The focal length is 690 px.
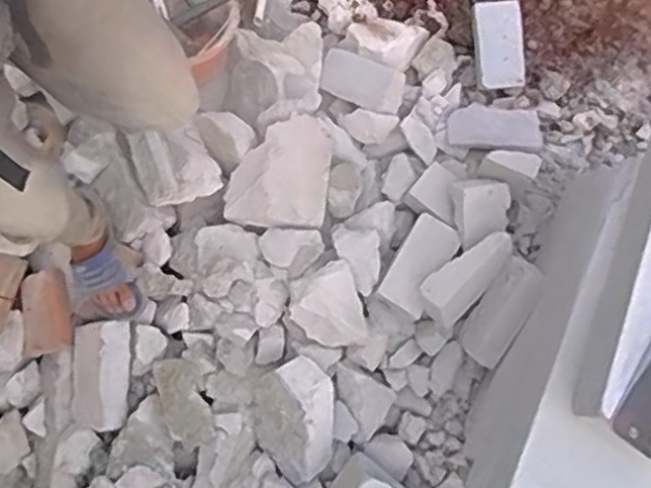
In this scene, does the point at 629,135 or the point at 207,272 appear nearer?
the point at 207,272

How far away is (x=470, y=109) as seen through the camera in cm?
160.9

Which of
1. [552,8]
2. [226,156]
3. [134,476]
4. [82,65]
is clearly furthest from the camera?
[552,8]

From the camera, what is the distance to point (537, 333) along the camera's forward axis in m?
1.41

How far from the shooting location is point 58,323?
1374 millimetres

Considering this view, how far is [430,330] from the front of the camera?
1.38m

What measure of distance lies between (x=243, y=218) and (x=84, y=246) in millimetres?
320

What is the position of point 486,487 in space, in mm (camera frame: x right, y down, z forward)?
(288, 437, 1345)

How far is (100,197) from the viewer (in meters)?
1.42

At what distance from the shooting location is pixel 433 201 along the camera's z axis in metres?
1.43

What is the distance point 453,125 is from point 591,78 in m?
0.36

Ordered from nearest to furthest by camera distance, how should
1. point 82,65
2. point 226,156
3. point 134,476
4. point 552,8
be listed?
point 82,65, point 134,476, point 226,156, point 552,8

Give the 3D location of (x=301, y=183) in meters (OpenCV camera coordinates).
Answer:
(-0.052, -0.129, 1.414)

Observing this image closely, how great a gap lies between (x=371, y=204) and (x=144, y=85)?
2.522 ft

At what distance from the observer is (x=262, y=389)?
4.335 feet

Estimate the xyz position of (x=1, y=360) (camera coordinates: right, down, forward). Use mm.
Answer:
(-642, 225, 1353)

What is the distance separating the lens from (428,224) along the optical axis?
141.8 cm

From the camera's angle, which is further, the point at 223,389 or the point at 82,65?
the point at 223,389

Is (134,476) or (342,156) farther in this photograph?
(342,156)

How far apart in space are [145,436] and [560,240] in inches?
36.35

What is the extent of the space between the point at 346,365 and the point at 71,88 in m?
0.80

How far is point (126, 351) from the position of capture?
136.9cm

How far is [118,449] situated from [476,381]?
0.69 meters
